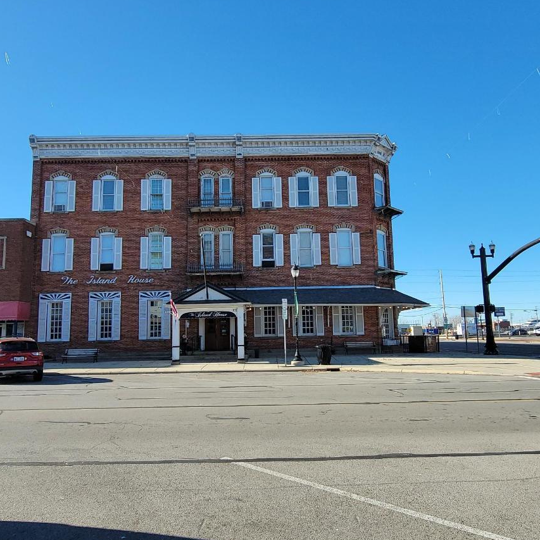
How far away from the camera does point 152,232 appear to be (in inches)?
1152

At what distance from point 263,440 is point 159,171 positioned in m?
24.8

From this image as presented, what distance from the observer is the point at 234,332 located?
28509mm

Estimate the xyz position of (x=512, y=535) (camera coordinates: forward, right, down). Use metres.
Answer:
(4.13, 2.08, 2.27)

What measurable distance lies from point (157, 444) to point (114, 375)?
1385cm

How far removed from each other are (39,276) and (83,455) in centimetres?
2478

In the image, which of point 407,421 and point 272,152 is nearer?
point 407,421

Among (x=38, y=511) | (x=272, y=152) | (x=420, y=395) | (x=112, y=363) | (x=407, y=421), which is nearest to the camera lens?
(x=38, y=511)

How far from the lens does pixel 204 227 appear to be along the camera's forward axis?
29367 millimetres

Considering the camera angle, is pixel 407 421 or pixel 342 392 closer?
pixel 407 421

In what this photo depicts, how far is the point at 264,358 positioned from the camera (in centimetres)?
2648

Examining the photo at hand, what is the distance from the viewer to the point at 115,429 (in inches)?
332

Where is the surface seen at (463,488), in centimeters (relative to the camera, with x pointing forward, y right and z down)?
(528, 212, 239)

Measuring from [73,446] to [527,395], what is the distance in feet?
34.8

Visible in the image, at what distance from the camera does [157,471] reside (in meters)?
5.98

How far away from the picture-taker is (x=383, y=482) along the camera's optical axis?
549 cm

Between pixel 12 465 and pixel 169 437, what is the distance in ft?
7.61

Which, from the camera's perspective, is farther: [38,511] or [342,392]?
[342,392]

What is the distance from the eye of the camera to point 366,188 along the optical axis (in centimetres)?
2972

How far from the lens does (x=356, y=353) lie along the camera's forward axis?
2814cm

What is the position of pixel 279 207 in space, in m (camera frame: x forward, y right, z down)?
(29.56, 0.59, -3.86)

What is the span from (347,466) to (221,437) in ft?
8.07

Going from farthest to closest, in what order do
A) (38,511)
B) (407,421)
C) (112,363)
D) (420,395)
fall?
(112,363) > (420,395) > (407,421) > (38,511)
